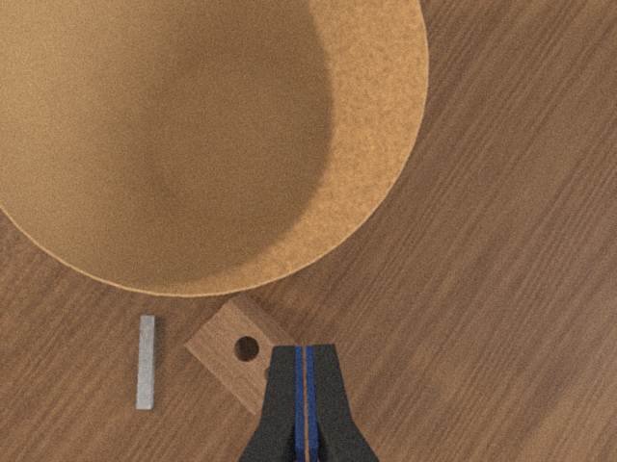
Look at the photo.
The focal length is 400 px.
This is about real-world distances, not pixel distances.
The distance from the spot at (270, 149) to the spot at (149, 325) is 18.0 cm.
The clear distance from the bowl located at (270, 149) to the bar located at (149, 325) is 7.7 cm.
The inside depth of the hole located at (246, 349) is 2.0 cm.
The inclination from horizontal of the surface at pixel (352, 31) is 68°.
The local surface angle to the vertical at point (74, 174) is 22°.
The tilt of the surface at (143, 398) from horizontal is 0°.
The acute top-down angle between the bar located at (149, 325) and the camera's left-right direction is 89°.
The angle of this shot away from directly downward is 5°.
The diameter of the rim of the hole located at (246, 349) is 1.7 cm.
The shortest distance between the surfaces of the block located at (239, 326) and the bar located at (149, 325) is 4.5 cm.
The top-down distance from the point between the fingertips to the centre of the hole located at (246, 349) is 4.6 cm.
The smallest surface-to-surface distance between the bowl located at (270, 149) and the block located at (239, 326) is 2.0 cm.
